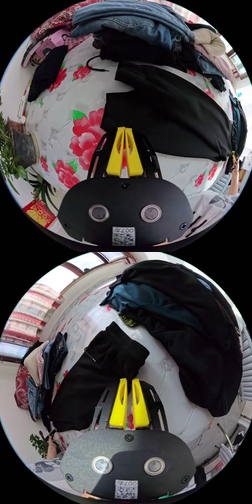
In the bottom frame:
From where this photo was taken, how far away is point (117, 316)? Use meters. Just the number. 0.320
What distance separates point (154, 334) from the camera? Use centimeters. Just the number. 20.2
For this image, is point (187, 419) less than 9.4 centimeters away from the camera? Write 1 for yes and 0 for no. 0
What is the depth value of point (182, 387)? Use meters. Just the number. 0.201
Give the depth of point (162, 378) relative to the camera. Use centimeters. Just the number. 22.8
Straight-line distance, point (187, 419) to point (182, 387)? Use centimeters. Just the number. 11.6
